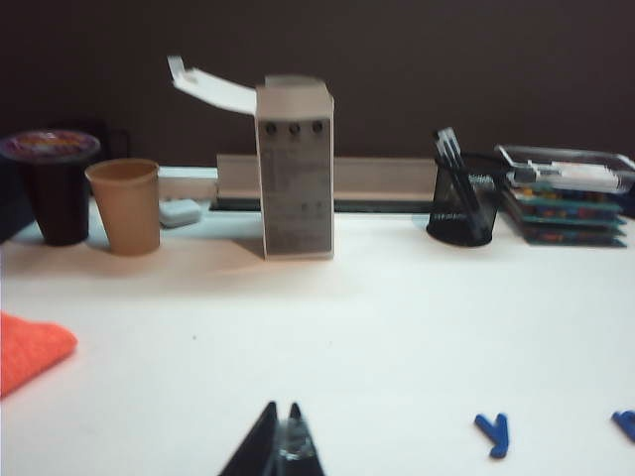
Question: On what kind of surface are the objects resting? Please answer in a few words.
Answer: A white tabletop

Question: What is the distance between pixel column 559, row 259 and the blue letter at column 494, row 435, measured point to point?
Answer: 31.1 cm

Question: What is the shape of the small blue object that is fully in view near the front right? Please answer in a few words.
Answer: Like the letter Y

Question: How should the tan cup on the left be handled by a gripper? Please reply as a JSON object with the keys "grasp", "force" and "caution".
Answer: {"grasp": "around the sides", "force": "gentle", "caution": "Keep it upright in case it has contents, and avoid the dark cup beside it."}

